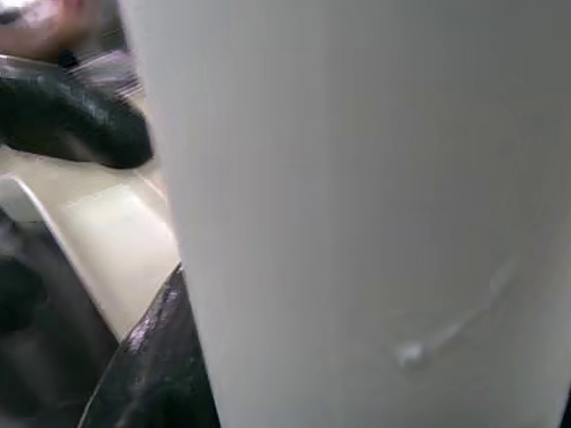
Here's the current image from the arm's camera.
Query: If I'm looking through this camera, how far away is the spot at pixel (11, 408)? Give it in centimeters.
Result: around 20.2 cm
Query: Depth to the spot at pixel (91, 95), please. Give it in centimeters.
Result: around 13.6 cm
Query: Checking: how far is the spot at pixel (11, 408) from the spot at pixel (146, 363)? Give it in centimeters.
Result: around 17.0 cm
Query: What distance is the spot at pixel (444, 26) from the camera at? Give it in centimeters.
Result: around 4.2 cm
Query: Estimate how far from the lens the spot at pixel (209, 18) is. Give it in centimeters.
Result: around 4.7 cm
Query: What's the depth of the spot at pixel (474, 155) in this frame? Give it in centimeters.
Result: around 4.7 cm
